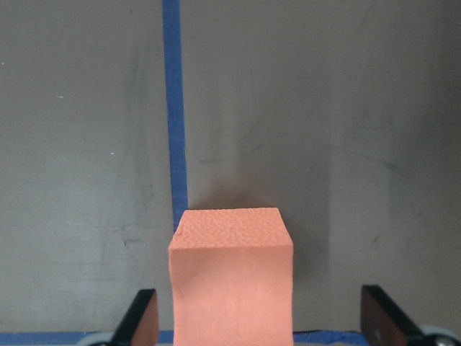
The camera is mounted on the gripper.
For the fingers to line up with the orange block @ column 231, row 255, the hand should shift 12 mm to the left.
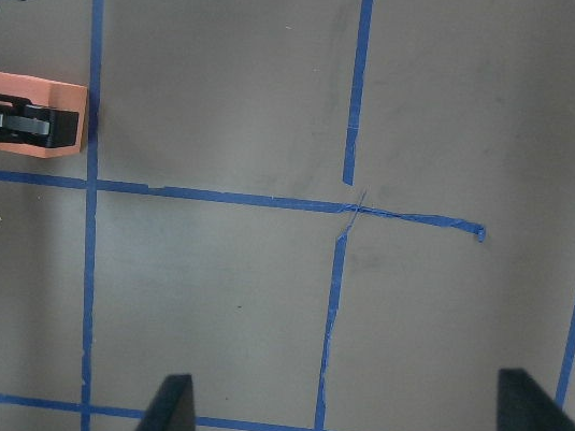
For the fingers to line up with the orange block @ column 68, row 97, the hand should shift 218 mm to the left.
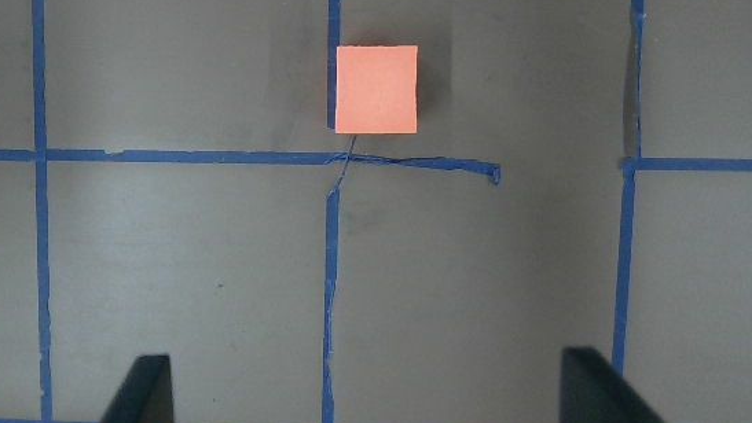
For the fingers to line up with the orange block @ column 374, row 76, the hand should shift 30 mm to the right.
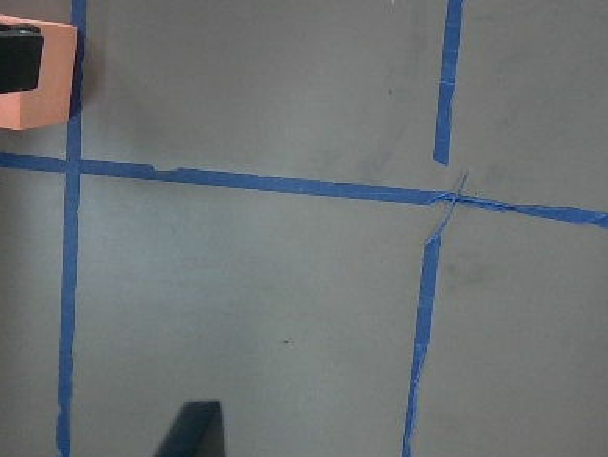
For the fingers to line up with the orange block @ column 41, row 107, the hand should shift 224 mm to the left.
